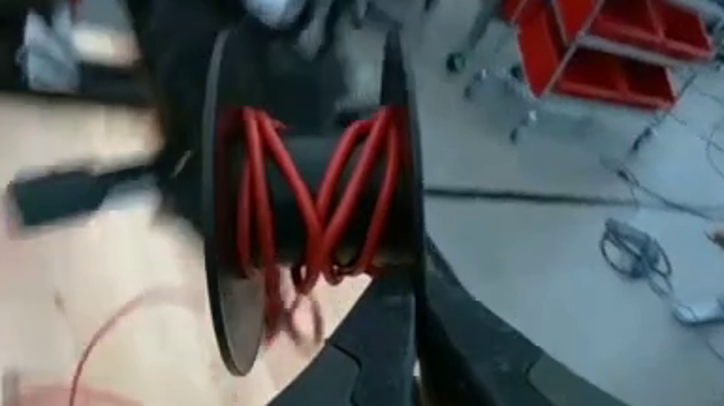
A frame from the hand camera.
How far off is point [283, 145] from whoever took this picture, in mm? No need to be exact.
120
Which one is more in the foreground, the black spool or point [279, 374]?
black spool
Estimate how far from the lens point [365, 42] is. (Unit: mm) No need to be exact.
3430
